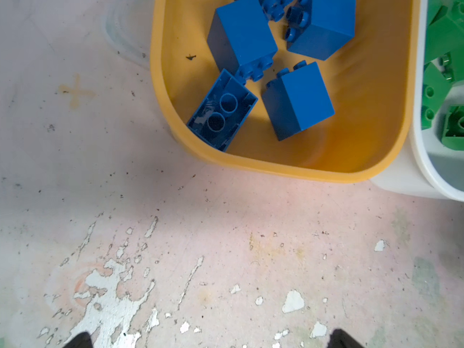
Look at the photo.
1. Determine which of the yellow tub near 343,150 and the blue block near 321,18 is farther from the gripper's fingertips and name it.
The blue block.
2. Quick one: is the gripper right or left of the blue brick near 297,103 in the frame?
Left.
3. If the robot picked up the blue brick near 297,103, which way would it have to carry it in the image to reach the blue block near 321,18, down or up?
Up.
